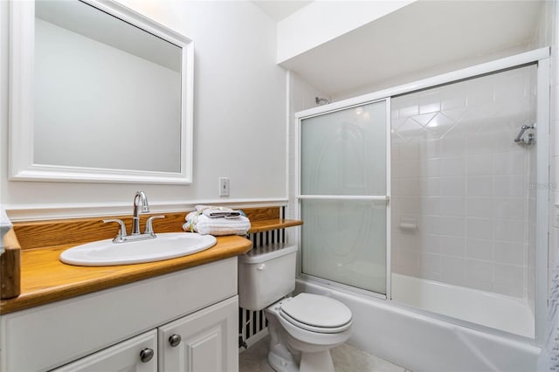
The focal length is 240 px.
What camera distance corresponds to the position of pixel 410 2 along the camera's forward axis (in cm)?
136

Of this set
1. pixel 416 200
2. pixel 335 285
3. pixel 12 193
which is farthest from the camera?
pixel 416 200

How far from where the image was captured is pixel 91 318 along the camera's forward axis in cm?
63

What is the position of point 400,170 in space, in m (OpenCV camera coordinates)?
(1.14, -0.14, 2.29)

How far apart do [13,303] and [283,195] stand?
1.65 m

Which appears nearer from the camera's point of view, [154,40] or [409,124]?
[154,40]

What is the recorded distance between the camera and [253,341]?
5.58 ft

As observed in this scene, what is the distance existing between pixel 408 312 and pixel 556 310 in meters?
0.76

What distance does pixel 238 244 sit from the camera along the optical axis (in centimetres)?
103

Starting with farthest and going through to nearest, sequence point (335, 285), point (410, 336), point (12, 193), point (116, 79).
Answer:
point (335, 285), point (410, 336), point (116, 79), point (12, 193)

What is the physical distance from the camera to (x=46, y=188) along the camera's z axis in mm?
965

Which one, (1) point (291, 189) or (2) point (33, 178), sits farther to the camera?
(1) point (291, 189)

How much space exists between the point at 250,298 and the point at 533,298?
189 cm

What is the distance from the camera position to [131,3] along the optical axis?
1.19 metres

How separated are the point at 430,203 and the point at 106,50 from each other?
250 cm

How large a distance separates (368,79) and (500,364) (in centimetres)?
221

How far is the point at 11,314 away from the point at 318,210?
1754 millimetres

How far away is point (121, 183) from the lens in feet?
3.80

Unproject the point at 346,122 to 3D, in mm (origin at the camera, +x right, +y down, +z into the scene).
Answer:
(508, -482, 1845)

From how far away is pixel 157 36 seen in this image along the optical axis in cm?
129

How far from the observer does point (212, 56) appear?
5.09 ft

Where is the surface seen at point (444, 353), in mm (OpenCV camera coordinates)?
(913, 927, 1345)

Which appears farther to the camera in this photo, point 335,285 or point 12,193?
point 335,285
